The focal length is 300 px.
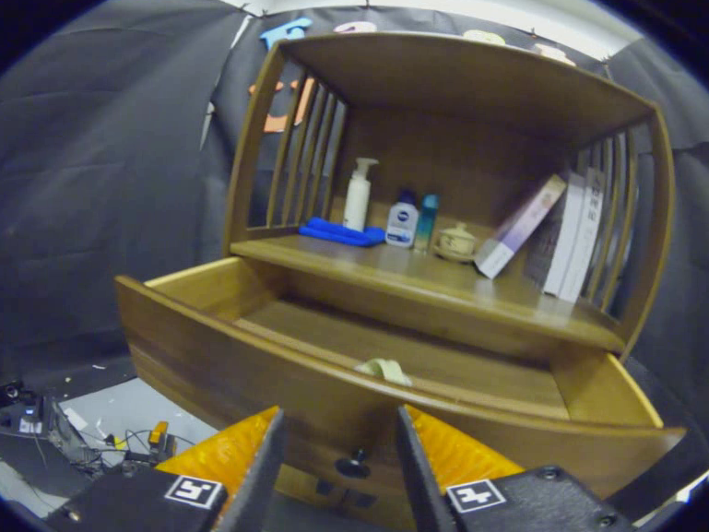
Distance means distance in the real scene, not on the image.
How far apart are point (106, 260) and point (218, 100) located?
865 mm

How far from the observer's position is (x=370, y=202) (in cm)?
67.2

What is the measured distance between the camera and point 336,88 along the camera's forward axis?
510 millimetres

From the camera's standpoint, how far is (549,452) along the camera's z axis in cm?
12.0

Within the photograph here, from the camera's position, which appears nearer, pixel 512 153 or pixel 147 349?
pixel 147 349

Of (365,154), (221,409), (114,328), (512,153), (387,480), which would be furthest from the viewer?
(114,328)

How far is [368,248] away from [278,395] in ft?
1.327

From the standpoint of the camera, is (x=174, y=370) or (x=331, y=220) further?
(x=331, y=220)

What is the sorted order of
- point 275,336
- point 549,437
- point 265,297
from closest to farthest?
point 549,437, point 275,336, point 265,297

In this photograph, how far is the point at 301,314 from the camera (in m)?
0.469

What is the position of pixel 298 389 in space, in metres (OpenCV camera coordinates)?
(-0.035, 0.087, 0.167)

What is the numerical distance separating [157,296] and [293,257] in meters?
0.204

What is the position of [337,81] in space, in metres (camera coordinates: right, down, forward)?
(-0.030, -0.416, 0.468)

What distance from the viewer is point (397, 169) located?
0.635 m

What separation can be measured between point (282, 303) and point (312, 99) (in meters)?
0.445

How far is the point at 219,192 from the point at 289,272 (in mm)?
814

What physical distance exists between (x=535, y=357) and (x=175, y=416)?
1120 millimetres

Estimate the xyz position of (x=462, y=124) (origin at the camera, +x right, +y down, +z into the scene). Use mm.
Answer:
(237, -366, 557)

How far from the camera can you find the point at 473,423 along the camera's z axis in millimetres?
134

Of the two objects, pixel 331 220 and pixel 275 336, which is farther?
pixel 331 220

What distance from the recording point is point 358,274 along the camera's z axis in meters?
0.355

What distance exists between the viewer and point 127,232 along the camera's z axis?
2.808 feet

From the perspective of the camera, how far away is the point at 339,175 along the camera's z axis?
67.8cm
